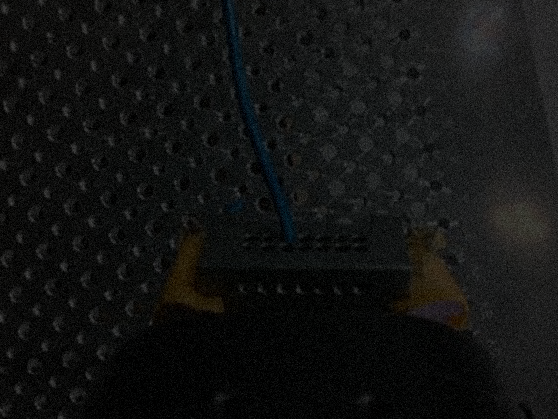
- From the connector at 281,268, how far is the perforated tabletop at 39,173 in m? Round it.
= 0.26
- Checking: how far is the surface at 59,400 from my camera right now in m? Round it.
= 0.34
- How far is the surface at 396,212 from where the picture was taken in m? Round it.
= 0.32
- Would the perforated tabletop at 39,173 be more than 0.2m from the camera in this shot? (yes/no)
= yes
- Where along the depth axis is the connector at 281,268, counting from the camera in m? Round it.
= 0.12
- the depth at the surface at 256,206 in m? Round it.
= 0.33
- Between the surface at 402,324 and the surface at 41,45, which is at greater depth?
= surface at 41,45
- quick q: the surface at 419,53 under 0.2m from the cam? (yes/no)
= no
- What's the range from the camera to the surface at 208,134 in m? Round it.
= 0.33
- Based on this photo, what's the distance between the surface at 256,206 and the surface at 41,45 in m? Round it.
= 0.15
